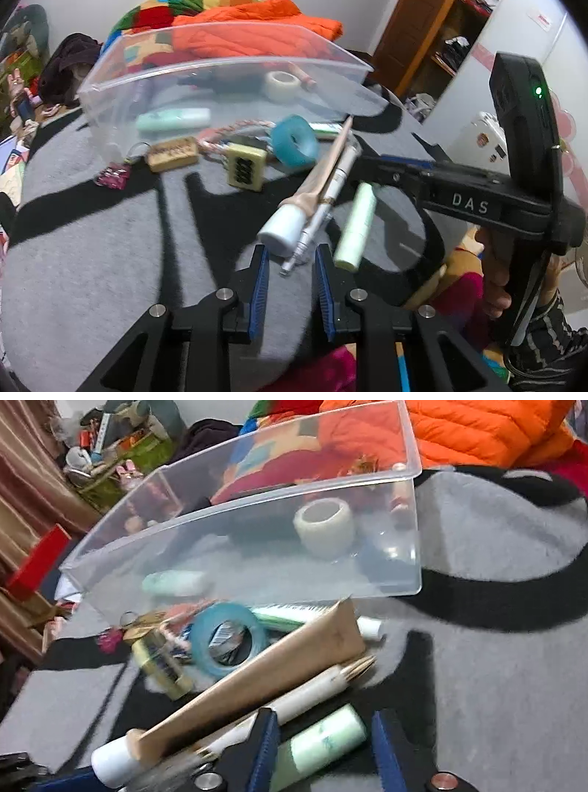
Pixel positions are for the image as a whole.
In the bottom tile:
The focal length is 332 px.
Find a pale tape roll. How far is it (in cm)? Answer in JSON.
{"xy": [325, 528], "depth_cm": 14.7}
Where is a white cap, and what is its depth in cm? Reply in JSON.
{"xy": [116, 762], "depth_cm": 12.5}
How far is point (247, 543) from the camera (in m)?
0.160
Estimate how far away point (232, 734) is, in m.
0.132
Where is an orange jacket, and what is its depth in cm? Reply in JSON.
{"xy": [463, 410], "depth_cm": 36.6}
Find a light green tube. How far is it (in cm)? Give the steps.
Location: (324, 746)
Endpoints: (300, 732), (322, 769)
Span in the image = √((322 − 300)² + (769 − 732)²) = 43 px
True span ≈ 1.7 cm
Depth = focal length × true span ÷ span in the image = 332 × 1.7 ÷ 43 = 13.1 cm
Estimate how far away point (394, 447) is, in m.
0.241
